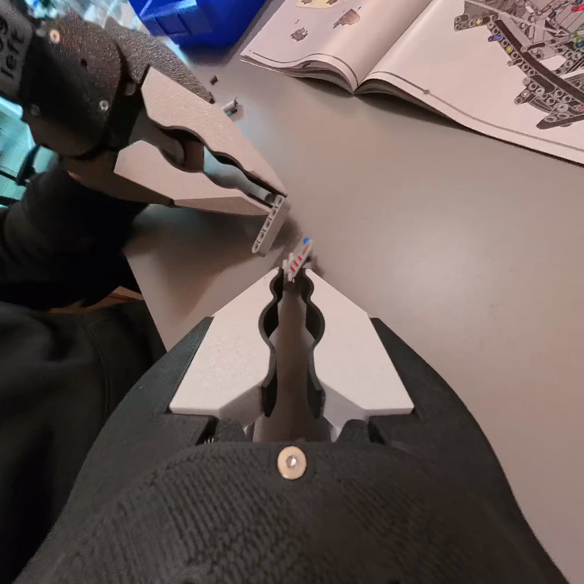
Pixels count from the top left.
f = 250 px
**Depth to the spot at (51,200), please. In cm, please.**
23.0 centimetres from the camera.

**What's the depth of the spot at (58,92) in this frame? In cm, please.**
It's roughly 14.1 centimetres from the lens.

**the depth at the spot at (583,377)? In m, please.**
0.091 metres, roughly.

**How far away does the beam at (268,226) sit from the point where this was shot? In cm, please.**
15.7 centimetres or so.

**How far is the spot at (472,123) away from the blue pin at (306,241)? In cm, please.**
It comes to 11.4 centimetres.

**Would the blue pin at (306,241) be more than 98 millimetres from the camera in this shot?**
yes

